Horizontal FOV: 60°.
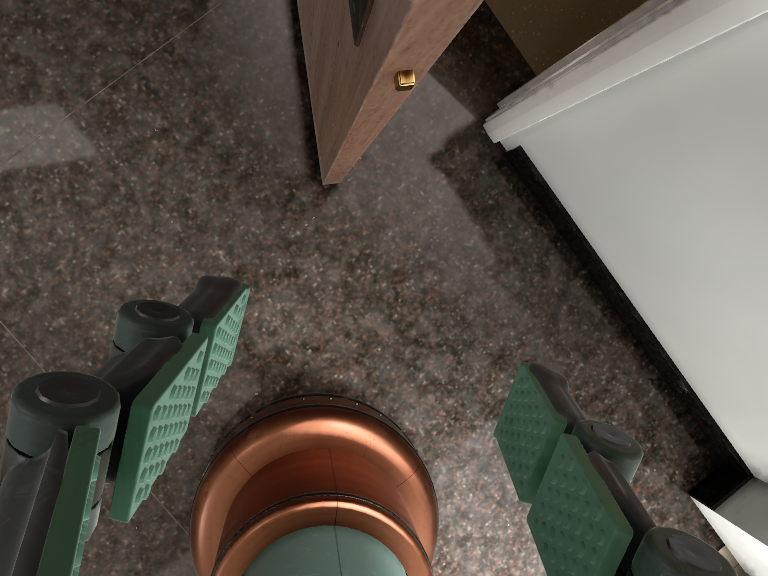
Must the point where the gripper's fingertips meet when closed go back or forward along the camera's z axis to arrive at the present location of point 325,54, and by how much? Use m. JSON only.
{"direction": "forward", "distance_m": 0.736}

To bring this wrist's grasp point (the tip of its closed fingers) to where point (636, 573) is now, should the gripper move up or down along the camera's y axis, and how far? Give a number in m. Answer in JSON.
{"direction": "down", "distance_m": 0.023}

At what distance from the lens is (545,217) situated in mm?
1552

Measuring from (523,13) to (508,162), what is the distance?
34.0cm

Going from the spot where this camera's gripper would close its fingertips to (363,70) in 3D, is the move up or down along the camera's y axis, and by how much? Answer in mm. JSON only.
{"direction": "up", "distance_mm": 209}

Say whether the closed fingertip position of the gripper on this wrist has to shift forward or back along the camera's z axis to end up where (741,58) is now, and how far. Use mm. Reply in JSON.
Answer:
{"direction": "forward", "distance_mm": 561}

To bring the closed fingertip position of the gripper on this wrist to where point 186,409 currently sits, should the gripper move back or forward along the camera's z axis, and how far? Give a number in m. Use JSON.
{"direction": "back", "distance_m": 0.033}

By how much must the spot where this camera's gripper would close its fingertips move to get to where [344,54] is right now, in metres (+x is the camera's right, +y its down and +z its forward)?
(-0.038, -0.266, 0.509)

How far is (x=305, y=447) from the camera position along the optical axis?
1.314 metres

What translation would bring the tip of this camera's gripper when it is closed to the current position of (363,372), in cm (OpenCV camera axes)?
(-4.5, 16.9, 135.3)

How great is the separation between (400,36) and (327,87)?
1.905ft

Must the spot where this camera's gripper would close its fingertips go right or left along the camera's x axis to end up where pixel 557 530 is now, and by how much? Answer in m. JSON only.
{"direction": "right", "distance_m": 0.038}

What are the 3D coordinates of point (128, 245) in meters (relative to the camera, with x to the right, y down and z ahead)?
(-0.555, -0.092, 1.432)

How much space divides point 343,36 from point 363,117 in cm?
8.5

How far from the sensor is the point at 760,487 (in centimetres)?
152.9

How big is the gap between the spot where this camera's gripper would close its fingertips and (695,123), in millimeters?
854

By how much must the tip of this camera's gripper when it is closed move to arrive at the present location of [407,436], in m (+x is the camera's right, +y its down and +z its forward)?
(0.057, 0.322, 1.378)

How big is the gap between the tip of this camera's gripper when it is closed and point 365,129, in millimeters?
608

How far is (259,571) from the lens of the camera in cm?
98.7

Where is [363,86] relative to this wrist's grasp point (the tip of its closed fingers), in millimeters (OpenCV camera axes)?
(-15, -200, 401)
